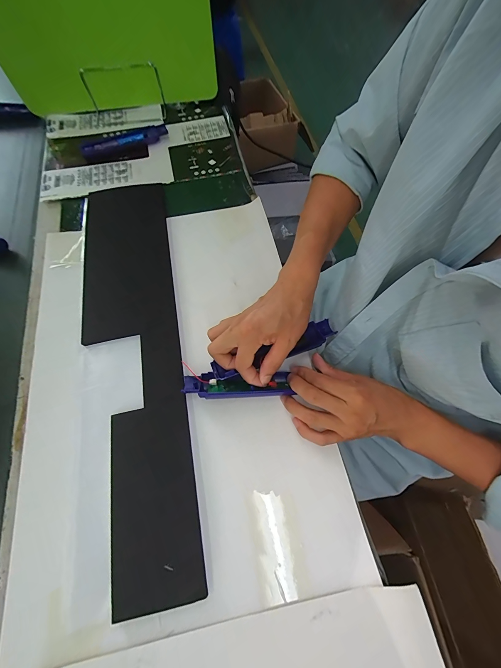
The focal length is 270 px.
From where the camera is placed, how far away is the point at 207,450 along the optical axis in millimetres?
339

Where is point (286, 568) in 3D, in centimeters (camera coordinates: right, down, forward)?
(3.7, 24.1, 28.2)

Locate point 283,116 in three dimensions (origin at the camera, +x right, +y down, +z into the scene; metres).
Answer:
(0.152, -0.999, 1.262)

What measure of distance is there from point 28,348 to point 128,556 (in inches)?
11.79

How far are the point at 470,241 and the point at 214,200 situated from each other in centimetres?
41.1

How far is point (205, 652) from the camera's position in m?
0.256

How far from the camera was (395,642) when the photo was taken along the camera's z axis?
0.254m

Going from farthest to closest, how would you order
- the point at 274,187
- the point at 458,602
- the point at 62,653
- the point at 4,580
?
the point at 274,187 → the point at 458,602 → the point at 4,580 → the point at 62,653

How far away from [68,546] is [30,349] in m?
0.253

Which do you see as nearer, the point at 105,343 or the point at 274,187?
the point at 105,343

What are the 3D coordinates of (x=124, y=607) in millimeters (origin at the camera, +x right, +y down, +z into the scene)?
(-123, 267, 268)

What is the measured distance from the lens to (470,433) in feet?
0.970

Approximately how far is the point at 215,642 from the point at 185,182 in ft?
2.109

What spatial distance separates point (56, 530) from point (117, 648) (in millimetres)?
126

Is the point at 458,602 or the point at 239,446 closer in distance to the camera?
the point at 239,446

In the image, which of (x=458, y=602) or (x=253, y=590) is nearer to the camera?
(x=253, y=590)

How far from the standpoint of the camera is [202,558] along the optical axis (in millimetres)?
289

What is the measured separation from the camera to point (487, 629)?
51.1 cm

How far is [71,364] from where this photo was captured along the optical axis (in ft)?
1.216

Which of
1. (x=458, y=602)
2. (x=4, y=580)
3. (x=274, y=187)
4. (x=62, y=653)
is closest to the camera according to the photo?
(x=62, y=653)

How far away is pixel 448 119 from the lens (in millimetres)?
205

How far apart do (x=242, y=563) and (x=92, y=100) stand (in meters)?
0.984

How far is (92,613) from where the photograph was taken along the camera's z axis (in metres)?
0.267
